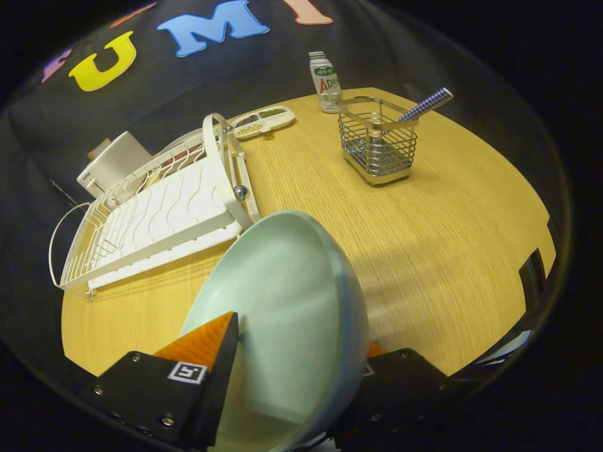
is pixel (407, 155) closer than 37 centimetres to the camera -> Yep.
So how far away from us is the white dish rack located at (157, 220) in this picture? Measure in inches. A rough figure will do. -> Looks like 12 inches.
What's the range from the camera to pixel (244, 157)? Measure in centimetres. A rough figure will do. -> 36 centimetres, roughly.
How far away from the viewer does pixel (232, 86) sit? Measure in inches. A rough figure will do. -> That's 21 inches.
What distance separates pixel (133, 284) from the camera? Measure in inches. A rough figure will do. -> About 9 inches.
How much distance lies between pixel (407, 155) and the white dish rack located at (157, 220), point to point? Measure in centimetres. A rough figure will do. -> Estimated: 40 centimetres.
